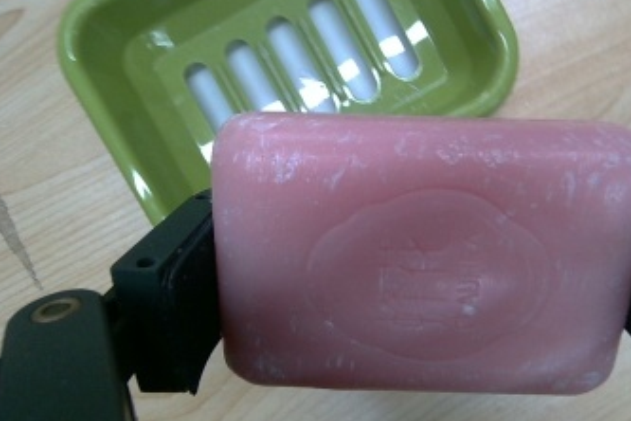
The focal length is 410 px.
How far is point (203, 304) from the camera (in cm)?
7.7
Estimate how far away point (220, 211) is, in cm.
7.2
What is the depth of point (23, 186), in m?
0.166
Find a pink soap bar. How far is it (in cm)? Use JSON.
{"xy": [429, 239], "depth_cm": 7.0}
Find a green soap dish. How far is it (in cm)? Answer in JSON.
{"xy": [192, 48], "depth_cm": 14.9}
